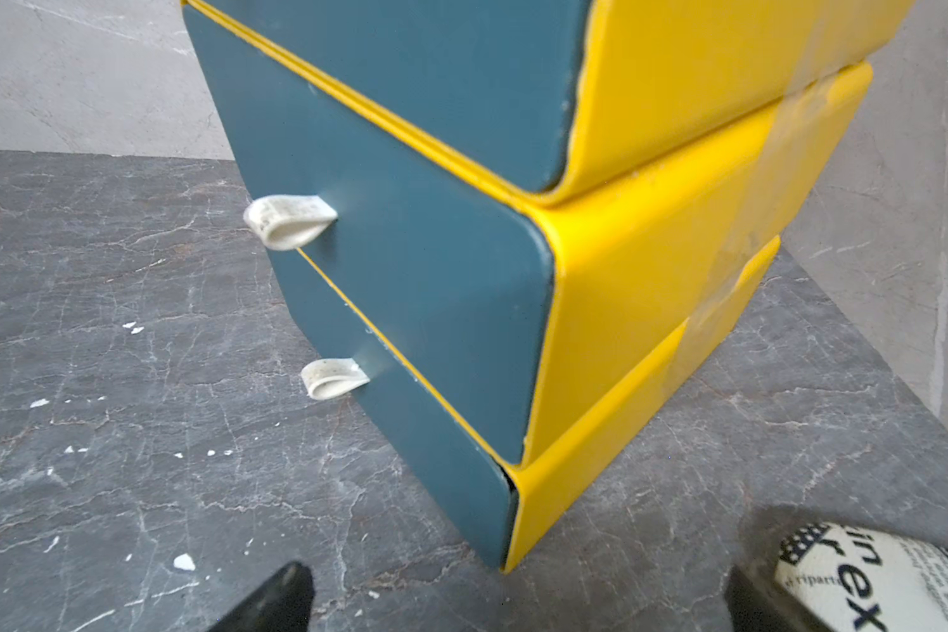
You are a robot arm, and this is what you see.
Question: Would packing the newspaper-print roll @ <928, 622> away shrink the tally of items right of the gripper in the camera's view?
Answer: Yes

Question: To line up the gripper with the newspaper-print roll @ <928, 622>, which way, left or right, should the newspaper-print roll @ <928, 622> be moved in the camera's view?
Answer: Left

